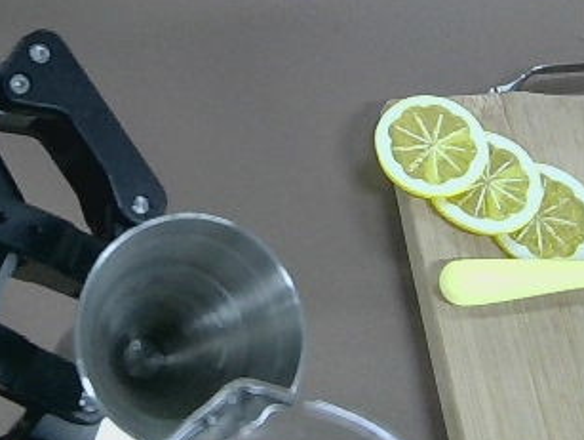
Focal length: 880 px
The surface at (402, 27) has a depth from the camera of 51.5 cm.
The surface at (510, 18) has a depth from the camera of 53.0 cm.
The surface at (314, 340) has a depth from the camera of 44.2 cm.
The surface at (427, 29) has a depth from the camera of 51.7 cm.
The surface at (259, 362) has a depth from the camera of 17.6 cm.
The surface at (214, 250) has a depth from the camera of 17.1 cm.
